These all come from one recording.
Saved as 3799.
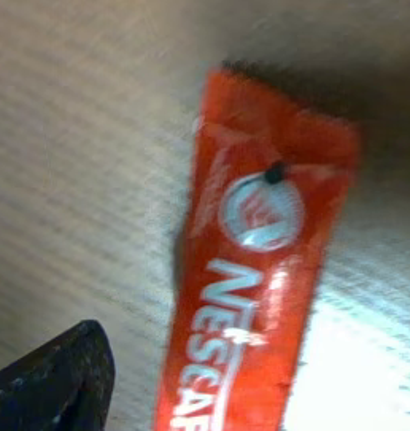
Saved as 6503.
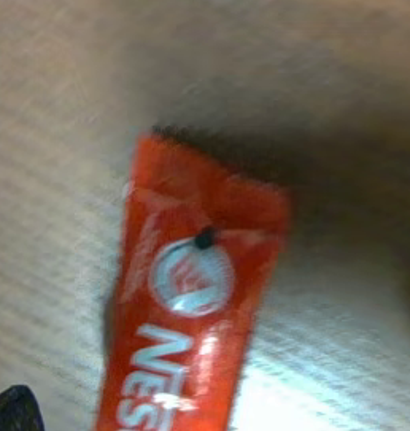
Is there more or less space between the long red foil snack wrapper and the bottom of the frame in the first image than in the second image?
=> more
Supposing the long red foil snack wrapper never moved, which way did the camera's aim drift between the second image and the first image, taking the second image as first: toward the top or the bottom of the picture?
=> the bottom
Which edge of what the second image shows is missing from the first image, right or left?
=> right
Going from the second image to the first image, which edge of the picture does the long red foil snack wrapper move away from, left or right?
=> left
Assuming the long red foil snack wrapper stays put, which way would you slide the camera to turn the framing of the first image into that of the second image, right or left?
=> right
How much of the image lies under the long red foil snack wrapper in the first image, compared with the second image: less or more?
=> more
